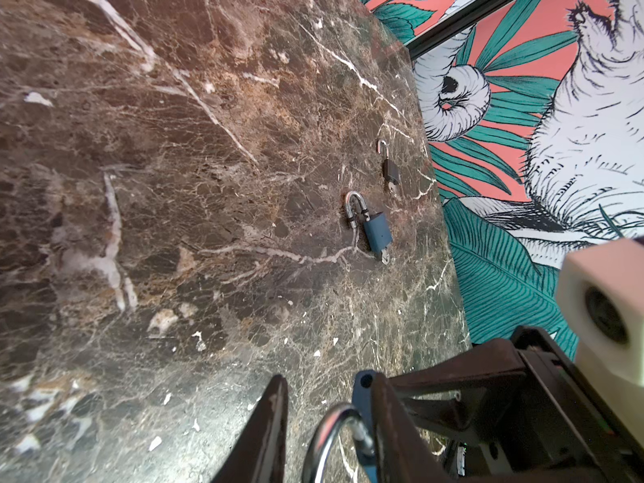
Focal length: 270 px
Assess if the small dark padlock at 390,168 is at a larger distance from the camera than the spot at pixel 199,68.
Answer:
yes
Give me the depth of the small key at 384,256.
Answer:
364 millimeters
Is the raised shackle at 362,204 nearer than 600 millimeters to the camera or not?
Answer:
yes
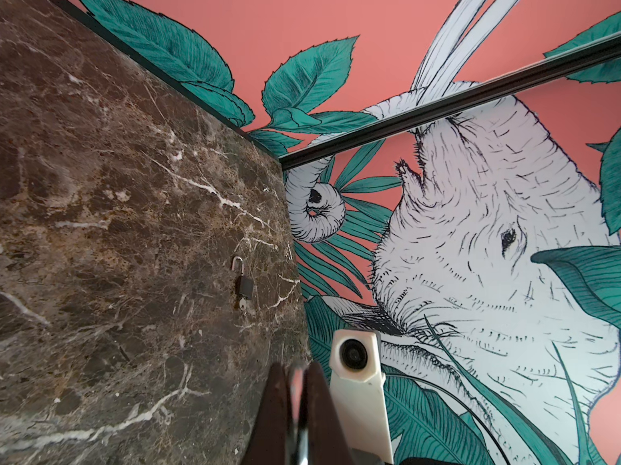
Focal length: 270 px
Assess if the small dark padlock at 244,284 is at a larger distance from the camera than the spot at pixel 115,398.
Answer:
yes
Give me the depth of the spot at pixel 4,62.
Answer:
199 millimeters
Is the spot at pixel 348,275 nearer than 1600 millimeters to the camera or not?
Answer:
yes
